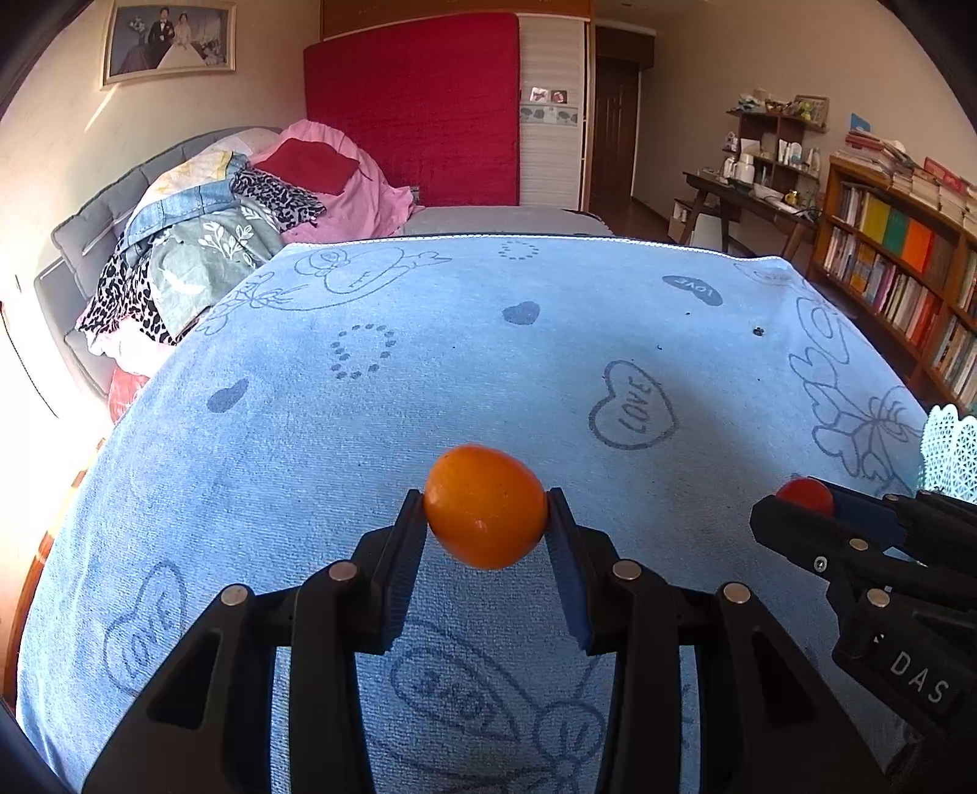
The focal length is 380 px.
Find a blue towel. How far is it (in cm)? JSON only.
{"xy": [663, 384], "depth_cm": 23.6}
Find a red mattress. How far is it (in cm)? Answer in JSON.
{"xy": [425, 94], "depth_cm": 214.0}
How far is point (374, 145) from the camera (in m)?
2.405
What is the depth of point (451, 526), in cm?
10.5
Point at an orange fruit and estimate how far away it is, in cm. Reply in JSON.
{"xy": [483, 500], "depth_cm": 10.5}
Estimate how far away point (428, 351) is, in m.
0.257
